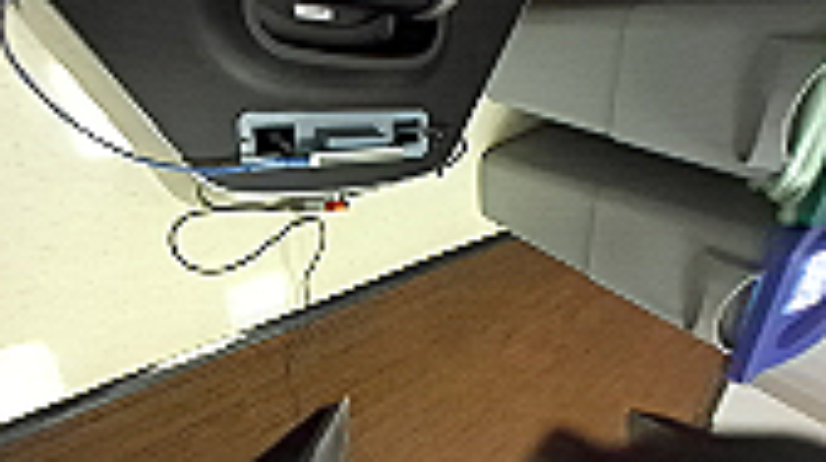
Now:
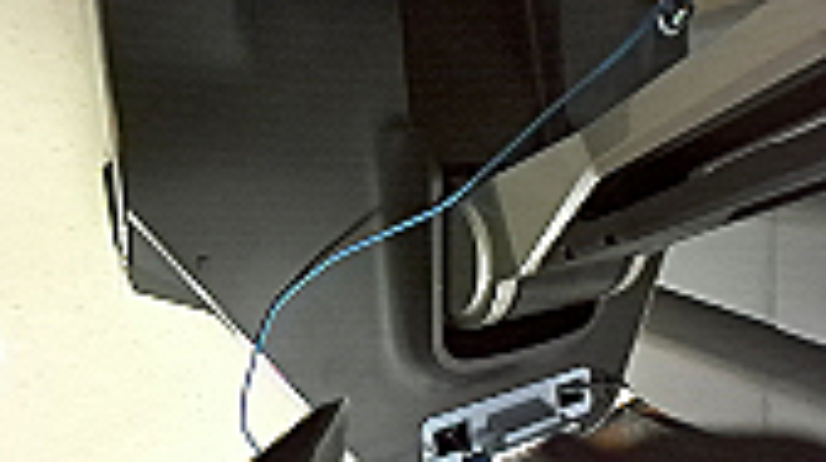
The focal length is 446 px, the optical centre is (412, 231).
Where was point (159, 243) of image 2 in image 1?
out of view
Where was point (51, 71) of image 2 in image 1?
out of view
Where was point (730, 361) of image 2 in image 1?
[569, 175]
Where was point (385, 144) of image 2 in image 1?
out of view
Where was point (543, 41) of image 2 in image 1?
out of view
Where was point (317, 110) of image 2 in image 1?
out of view
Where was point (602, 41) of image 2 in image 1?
out of view
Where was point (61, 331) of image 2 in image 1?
out of view
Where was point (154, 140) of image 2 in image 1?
out of view
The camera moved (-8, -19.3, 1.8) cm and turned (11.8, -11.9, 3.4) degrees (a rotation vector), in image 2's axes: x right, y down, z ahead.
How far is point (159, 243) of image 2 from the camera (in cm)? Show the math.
Match in image 1: out of view, so can't triangulate
Depth ~ 32.4 cm
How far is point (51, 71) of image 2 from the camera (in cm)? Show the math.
Match in image 1: out of view, so can't triangulate
Depth ~ 51.0 cm
